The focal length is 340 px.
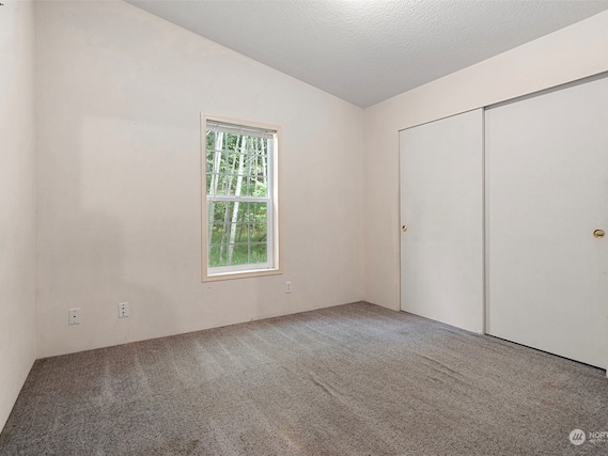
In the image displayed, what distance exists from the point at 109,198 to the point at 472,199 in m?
3.23

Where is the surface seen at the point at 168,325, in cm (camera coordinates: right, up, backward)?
(-125, -90, -313)

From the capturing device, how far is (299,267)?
3.90 metres

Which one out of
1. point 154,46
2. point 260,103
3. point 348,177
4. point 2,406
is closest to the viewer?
point 2,406

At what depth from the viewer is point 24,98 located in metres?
2.26

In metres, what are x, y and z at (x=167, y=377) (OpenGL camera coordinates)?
(-0.94, -1.03, -2.32)

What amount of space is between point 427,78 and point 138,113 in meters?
2.79

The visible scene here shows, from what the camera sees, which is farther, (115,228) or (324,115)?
(324,115)

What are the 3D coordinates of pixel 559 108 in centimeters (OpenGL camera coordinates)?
(193, 91, -253)

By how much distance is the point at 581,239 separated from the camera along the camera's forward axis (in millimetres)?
2421

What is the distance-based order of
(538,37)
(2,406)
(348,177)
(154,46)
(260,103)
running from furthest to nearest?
(348,177) → (260,103) → (154,46) → (538,37) → (2,406)

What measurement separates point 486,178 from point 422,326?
154 centimetres

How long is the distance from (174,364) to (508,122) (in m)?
3.34

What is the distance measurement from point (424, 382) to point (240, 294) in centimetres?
198

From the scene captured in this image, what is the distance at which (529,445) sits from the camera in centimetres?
158

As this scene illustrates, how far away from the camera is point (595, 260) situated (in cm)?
235

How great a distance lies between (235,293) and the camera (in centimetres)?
348

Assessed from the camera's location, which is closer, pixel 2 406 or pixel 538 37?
pixel 2 406

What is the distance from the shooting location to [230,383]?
222cm

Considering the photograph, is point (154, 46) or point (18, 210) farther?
point (154, 46)

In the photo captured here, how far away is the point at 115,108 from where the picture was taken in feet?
9.49

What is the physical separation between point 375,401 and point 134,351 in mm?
1972

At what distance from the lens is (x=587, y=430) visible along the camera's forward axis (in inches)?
66.2
